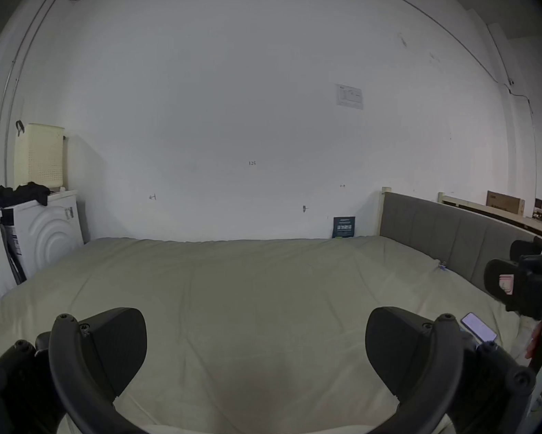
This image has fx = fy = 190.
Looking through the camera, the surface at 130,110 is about 93.7cm away.
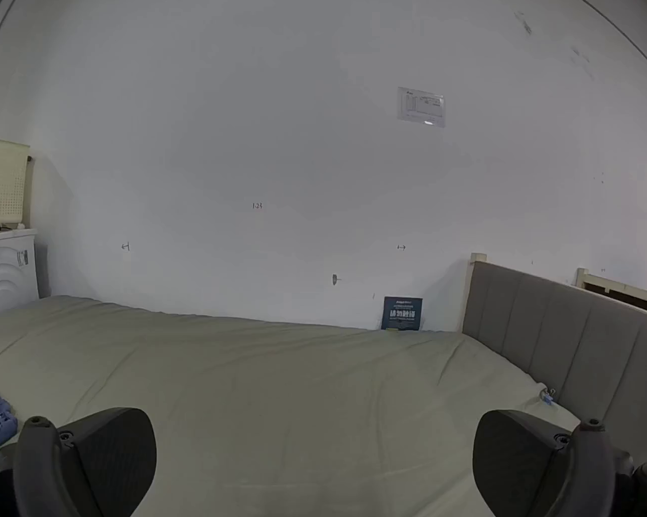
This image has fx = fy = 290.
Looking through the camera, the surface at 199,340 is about 84.4cm away.
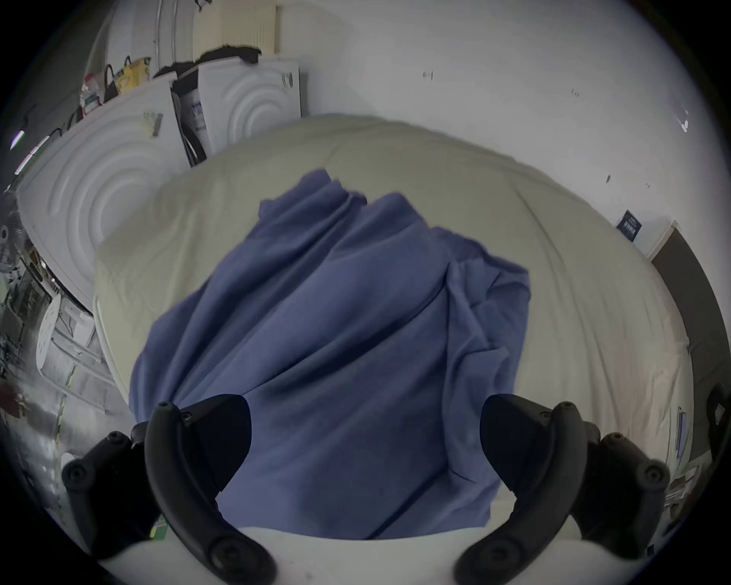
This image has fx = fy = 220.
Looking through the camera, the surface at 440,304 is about 13.3cm away.
